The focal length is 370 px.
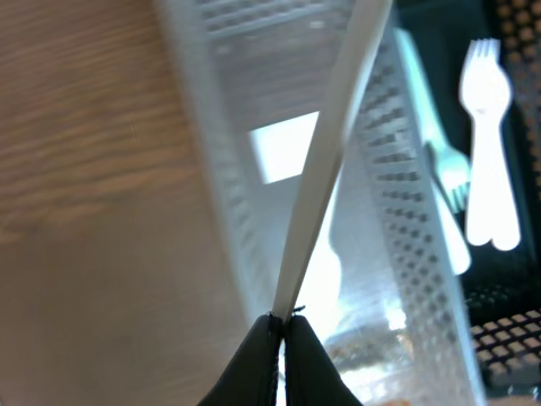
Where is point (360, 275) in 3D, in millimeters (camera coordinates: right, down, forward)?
(77, 61, 310)

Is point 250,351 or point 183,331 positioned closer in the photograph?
point 250,351

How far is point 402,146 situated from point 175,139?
0.583 ft

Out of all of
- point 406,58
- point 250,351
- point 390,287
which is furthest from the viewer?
point 390,287

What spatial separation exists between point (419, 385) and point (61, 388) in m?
0.310

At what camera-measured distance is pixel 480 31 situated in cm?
29.3

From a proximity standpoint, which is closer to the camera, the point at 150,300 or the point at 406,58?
the point at 406,58

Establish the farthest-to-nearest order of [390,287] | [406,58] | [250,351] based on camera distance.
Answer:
[390,287], [406,58], [250,351]

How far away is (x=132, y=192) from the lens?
1.003 ft

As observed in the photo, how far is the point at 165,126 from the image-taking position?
30.2 cm

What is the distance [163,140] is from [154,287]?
0.123 meters

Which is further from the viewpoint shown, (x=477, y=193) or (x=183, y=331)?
(x=183, y=331)

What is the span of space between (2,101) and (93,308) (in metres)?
0.185

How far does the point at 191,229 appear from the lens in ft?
1.010

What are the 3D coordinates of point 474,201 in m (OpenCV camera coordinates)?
(0.167, -0.001, 0.294)

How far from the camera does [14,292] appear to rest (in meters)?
0.310

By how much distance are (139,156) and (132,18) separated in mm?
111

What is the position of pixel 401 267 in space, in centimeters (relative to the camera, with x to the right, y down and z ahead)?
(10.5, 5.2, 29.1)

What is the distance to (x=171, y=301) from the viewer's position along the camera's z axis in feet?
1.024

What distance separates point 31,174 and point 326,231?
0.249 metres

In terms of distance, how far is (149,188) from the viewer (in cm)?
30.5

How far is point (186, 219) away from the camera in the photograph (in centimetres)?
30.7

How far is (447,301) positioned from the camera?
22.4 centimetres
